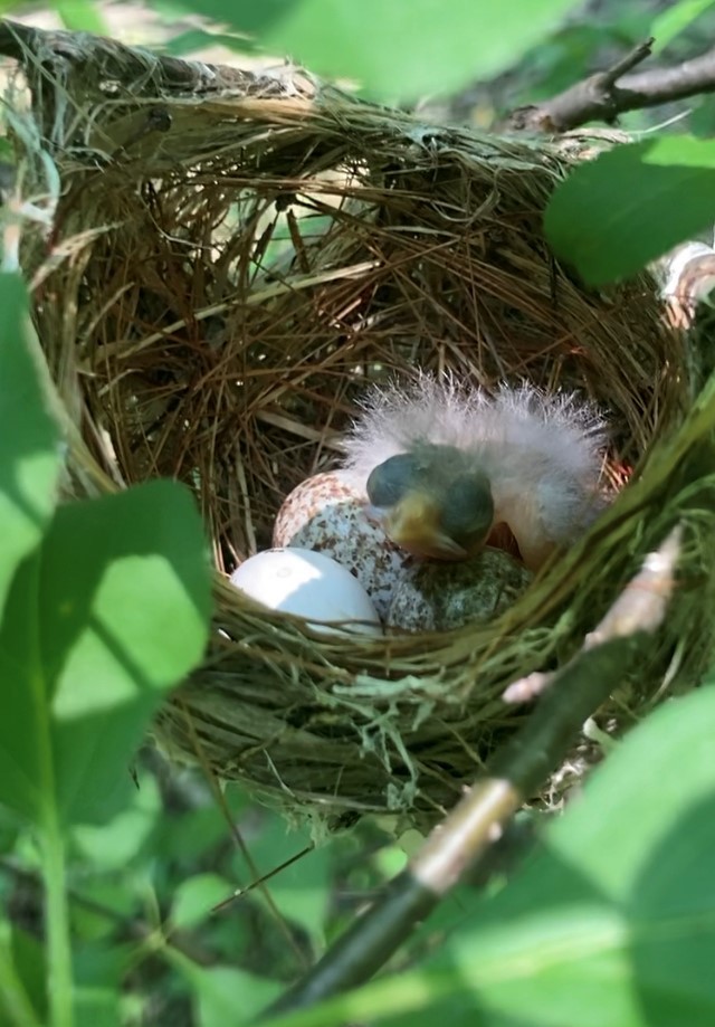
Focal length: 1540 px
### Can you tell how far the baby bird is from the camera, in centimeters? No need to be exact. Just the number.
21

### What's the physical length of the white egg near column 308, row 590, in centimeters? No need to be exact. Just the number.
2

### How much distance separates the camera from the speckled egg near column 342, row 533, in centimeters? No need to be exact. Just the number.
21

### How big is the brown-spotted egg near column 456, row 592 along its longest side, in centimeters? No need to be exact. Just the number.
2

### distance the baby bird near column 478, row 468 and the brown-spotted egg near column 456, row 592
Measure in centimeters. No need to be exact. Just the number.
2

### How far back from the lens is the white egg near column 308, row 590, in centimeters? No need to be exact. Just the number.
19

